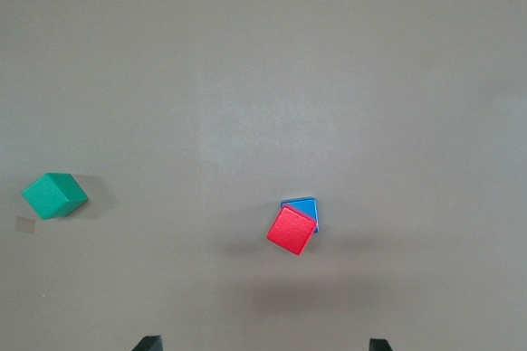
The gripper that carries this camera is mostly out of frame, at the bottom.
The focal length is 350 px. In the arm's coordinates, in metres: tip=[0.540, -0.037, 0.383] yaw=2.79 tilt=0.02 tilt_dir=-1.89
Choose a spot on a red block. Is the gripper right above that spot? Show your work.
Red block: pixel (292, 230)
Going straight down, the gripper lands at: (281, 244)
Error right in the image ~ 0.015 m
Error up in the image ~ 0.017 m
Image right, in the arm's axes = (cos(yaw), sin(yaw)) = (cos(2.79), sin(2.79)) = (-0.939, 0.344)
Image up, in the arm's axes = (-sin(yaw), cos(yaw)) = (-0.344, -0.939)
Move = error right * image right + error up * image up = 0.015 * (-0.939, 0.344) + 0.017 * (-0.344, -0.939) = (-0.020, -0.011) m
New position = tip + move = (0.540, -0.037) + (-0.020, -0.011) = (0.520, -0.048) m
Distance to move = sqrt((-0.020)**2 + (-0.011)**2) = 0.023 m
Lined up (within 0.02 m)? 0.023 >= 0.02, so no
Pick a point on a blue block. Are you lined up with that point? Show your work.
Blue block: pixel (306, 205)
Going straight down, the gripper lands at: (281, 244)
Error right in the image ~ 0.034 m
Error up in the image ~ 0.047 m
Image right, in the arm's axes = (cos(yaw), sin(yaw)) = (cos(2.79), sin(2.79)) = (-0.939, 0.344)
Image up, in the arm's axes = (-sin(yaw), cos(yaw)) = (-0.344, -0.939)
Move = error right * image right + error up * image up = 0.034 * (-0.939, 0.344) + 0.047 * (-0.344, -0.939) = (-0.048, -0.032) m
New position = tip + move = (0.540, -0.037) + (-0.048, -0.032) = (0.492, -0.069) m
Distance to move = sqrt((-0.048)**2 + (-0.032)**2) = 0.058 m
Lined up (within 0.02 m)? 0.058 >= 0.02, so no
